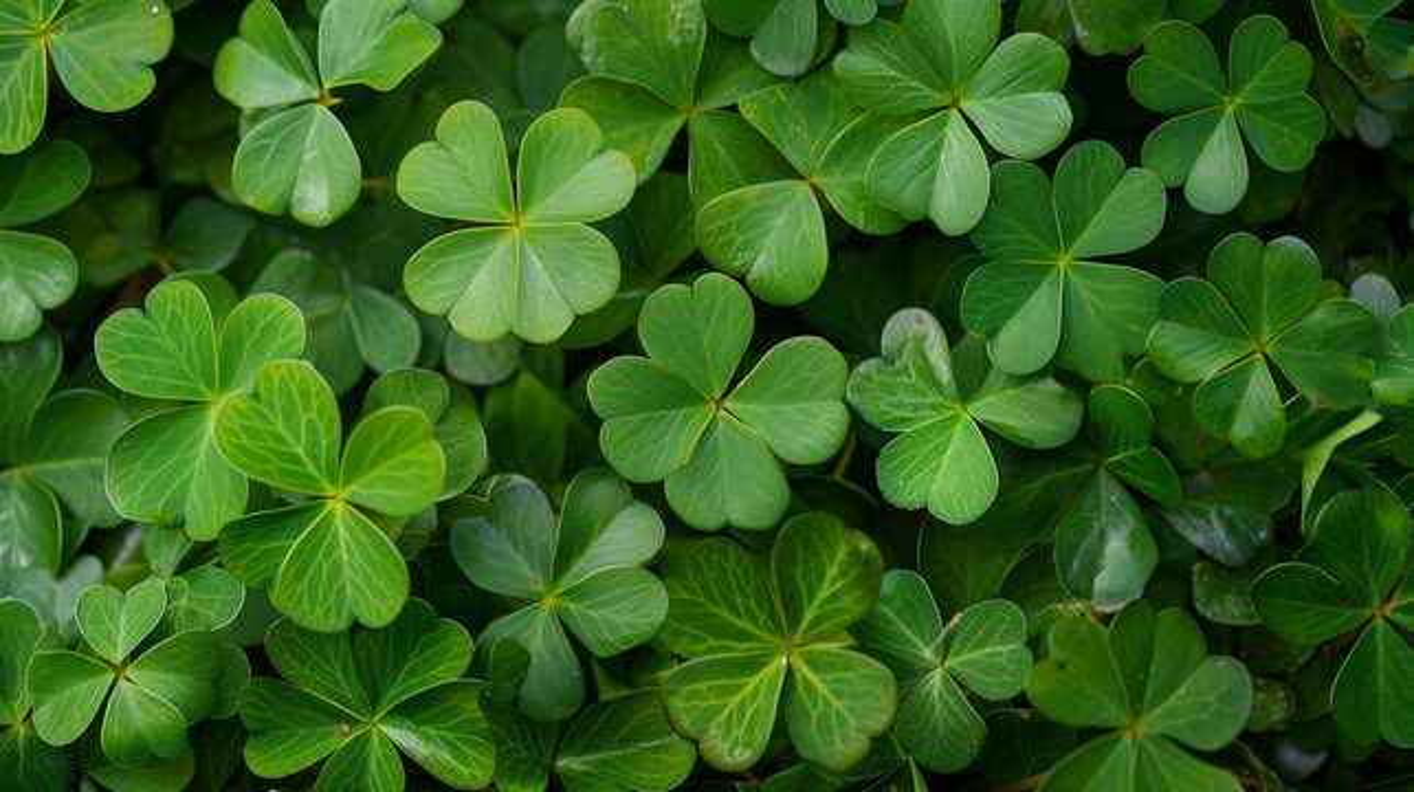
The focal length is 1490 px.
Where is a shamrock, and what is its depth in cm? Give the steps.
Location: (337, 485)
Endpoints: (295, 361), (350, 621)
Apparent size = √((350 - 295)² + (621 - 361)²) = 266 px
Real size ≈ 3.1 cm
Distance = focal length · real size / apparent size = 1490 · 3.1 / 266 = 17.4 cm
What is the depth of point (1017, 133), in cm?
18.2
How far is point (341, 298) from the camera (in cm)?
21.3
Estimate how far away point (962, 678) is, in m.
0.181
